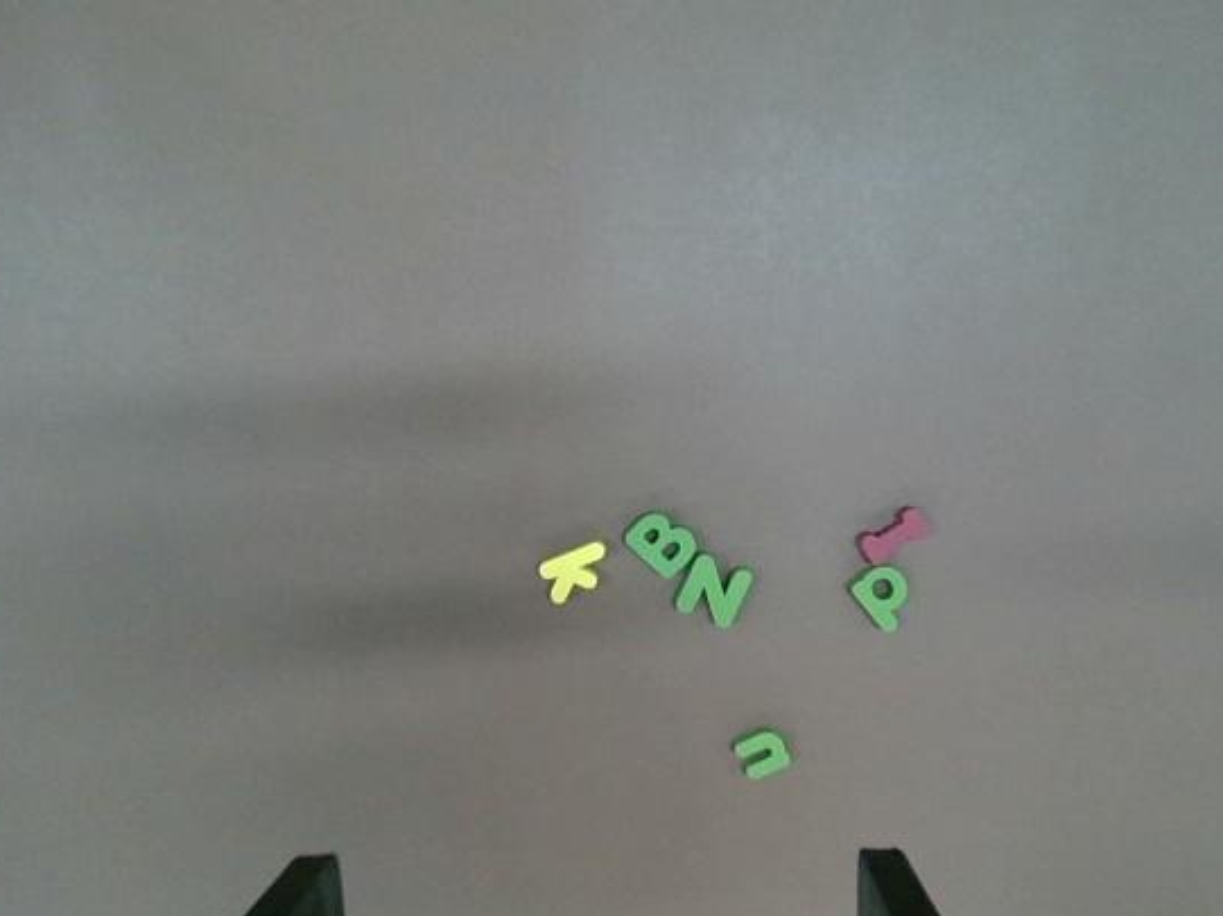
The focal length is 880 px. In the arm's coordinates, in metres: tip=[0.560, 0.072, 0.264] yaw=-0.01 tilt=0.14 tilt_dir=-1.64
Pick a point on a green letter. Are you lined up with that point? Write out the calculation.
Green letter: at (704, 582)
Going straight down, the gripper lands at: (636, 528)
Error right in the image ~ 0.033 m
Error up in the image ~ -0.028 m
Image right, in the arm's axes = (cos(yaw), sin(yaw)) = (cos(-0.01), sin(-0.01)) = (1.000, -0.010)
Image up, in the arm's axes = (-sin(yaw), cos(yaw)) = (0.010, 1.000)
Move = error right * image right + error up * image up = 0.033 * (1.000, -0.010) + (-0.028) * (0.010, 1.000) = (0.033, -0.028) m
Target = tip + move = (0.560, 0.072) + (0.033, -0.028) = (0.593, 0.044) m
Distance to move = sqrt(0.033**2 + (-0.028)**2) = 0.043 m
Lined up (within 0.02 m)? 0.043 >= 0.02, so no
